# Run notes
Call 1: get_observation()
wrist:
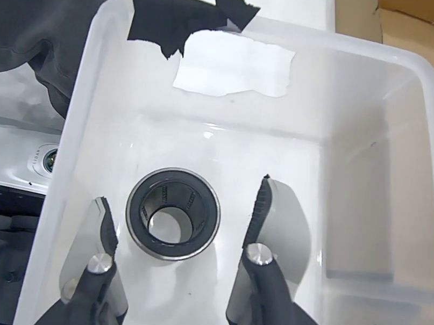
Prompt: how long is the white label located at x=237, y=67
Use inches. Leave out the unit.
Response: 2.8

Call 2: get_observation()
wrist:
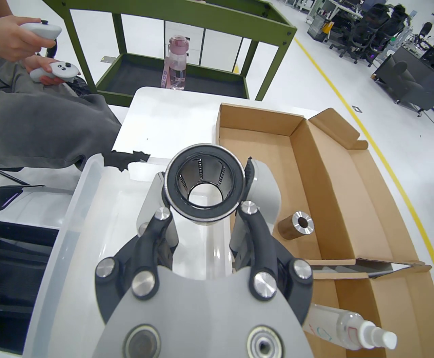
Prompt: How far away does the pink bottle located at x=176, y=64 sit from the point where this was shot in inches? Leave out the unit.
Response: 26.9

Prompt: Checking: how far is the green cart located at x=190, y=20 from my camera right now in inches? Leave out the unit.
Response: 16.6

